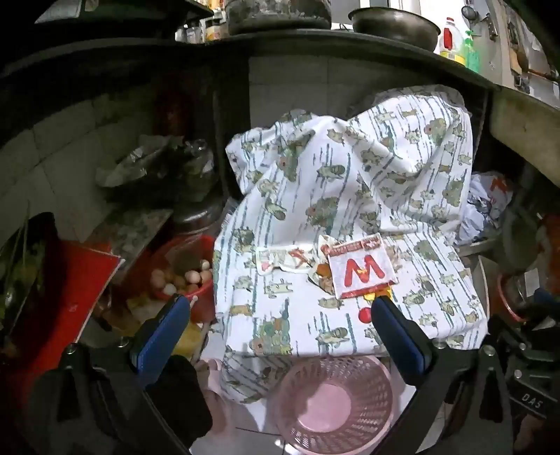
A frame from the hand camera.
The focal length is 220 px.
(1) Is the point at (221, 294) nearer than 0.6 m to the camera or not? Yes or no?
Solution: Yes.
(2) Is the point at (354, 187) nearer than 0.2 m to the camera or not? Yes or no?
Solution: No.
(3) Is the point at (404, 154) nearer than 0.26 m to the camera or not? Yes or no?
Solution: No.
(4) Is the point at (209, 285) nearer than 0.7 m to the camera or not? Yes or no?
Solution: Yes.
(5) Is the point at (226, 309) nearer than 0.19 m to the camera or not? Yes or no?
Solution: No.
(6) Is the point at (357, 184) nearer than 0.2 m to the camera or not? Yes or no?
Solution: No.
(7) How far away does the point at (154, 343) sit from the point where this was shot?
Solution: 0.068 m.
